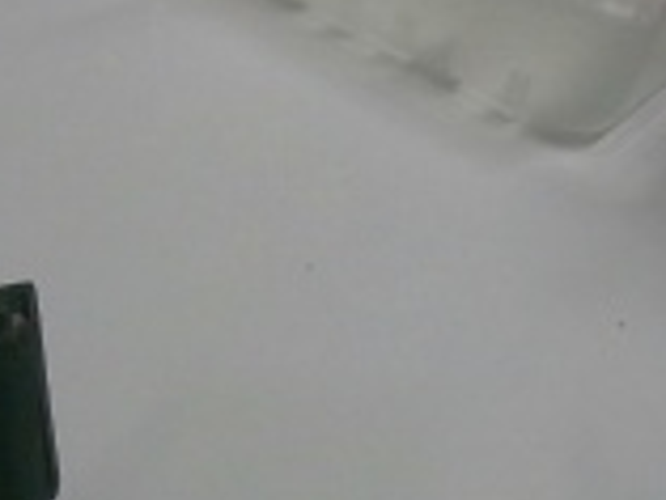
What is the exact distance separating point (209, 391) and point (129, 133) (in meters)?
0.108

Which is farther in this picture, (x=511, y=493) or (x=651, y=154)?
(x=651, y=154)

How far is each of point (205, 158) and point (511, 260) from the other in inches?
3.84

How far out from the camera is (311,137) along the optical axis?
305 mm

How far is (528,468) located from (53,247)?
133mm

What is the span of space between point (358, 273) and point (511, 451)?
0.069 metres

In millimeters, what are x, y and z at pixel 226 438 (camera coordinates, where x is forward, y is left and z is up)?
(205, 23, -42)

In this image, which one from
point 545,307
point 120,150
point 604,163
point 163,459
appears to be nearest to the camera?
point 163,459

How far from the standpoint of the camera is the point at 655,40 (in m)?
0.302

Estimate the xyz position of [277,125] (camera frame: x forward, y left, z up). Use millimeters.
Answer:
(308, 17, 41)

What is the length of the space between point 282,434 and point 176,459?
0.079 feet

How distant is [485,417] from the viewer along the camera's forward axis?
22.0cm

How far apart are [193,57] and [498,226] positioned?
12.8 centimetres

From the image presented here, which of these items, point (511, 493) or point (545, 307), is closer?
point (511, 493)

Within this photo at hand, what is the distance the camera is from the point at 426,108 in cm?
33.2

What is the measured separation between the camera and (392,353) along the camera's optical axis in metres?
0.233

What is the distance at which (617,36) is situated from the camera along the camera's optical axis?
293 millimetres

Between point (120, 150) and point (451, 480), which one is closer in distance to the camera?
point (451, 480)

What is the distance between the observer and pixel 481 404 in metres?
0.223

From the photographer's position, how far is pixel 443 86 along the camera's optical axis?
34.5cm

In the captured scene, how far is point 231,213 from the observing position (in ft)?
0.878

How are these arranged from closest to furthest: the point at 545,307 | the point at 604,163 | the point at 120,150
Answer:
the point at 545,307 < the point at 120,150 < the point at 604,163

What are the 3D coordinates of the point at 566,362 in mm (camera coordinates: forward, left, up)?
(239, -62, -30)
